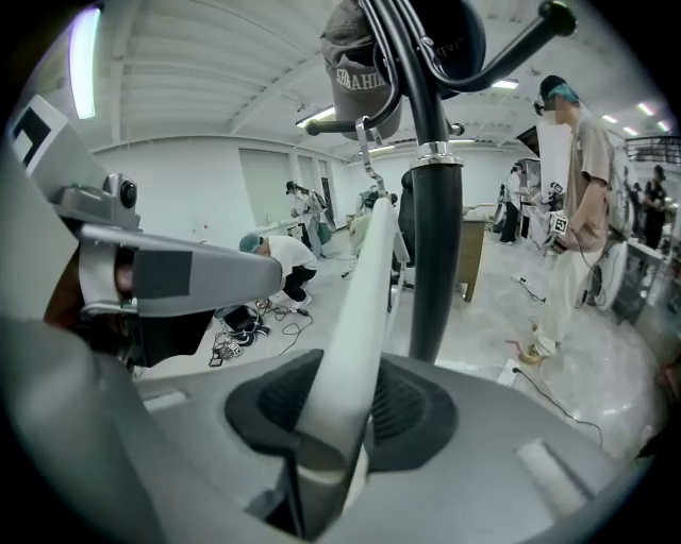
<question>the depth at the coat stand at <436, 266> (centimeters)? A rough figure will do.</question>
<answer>16 centimeters</answer>
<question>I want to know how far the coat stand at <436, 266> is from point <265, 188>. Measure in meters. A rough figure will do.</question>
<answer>3.94 meters</answer>
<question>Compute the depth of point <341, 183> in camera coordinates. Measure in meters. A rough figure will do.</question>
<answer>5.20 meters</answer>
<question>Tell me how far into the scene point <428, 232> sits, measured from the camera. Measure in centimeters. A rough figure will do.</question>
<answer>15 centimeters</answer>
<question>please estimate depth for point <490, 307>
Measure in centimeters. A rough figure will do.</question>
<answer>117 centimeters</answer>
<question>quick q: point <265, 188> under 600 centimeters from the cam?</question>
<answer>yes</answer>
